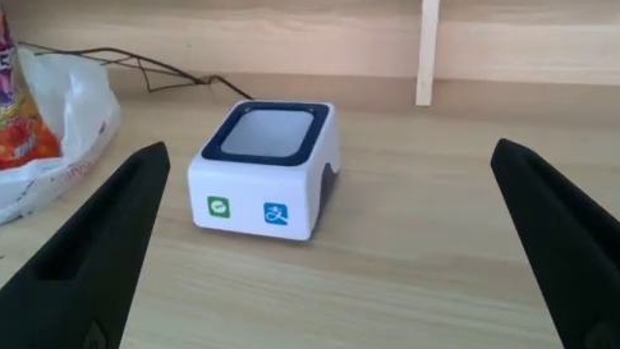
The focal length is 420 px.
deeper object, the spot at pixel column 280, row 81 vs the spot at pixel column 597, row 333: spot at pixel column 280, row 81
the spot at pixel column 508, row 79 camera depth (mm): 560
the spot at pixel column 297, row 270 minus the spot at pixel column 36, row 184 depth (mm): -70
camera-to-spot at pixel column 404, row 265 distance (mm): 294
